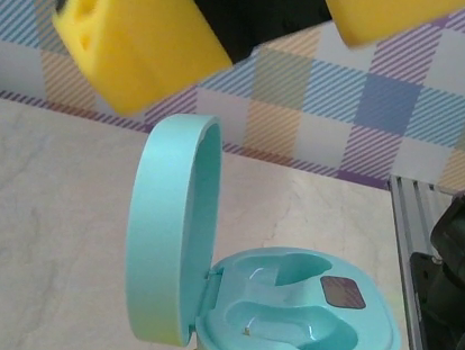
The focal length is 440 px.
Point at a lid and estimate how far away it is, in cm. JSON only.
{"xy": [176, 186], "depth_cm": 6.9}
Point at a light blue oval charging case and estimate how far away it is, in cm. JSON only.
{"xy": [294, 326], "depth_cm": 8.5}
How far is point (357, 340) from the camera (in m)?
0.08
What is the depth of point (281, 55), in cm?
68.2
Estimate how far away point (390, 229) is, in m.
0.65
